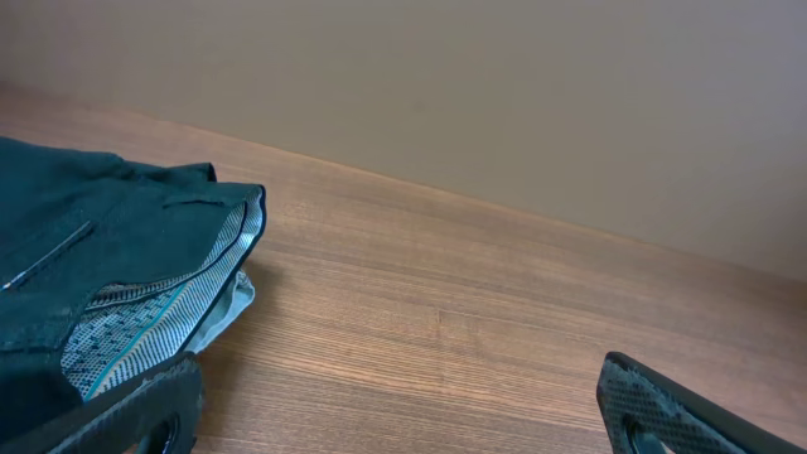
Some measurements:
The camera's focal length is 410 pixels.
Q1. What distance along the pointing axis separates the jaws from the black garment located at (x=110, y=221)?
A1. About 15.4 cm

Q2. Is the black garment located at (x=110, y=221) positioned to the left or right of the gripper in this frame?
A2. Left

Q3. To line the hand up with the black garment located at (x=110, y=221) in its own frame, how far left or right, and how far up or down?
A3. 18.0 cm left, 3.3 cm down

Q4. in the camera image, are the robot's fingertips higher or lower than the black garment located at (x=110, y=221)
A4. Lower

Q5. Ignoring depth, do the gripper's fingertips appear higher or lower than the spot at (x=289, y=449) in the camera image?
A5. Higher

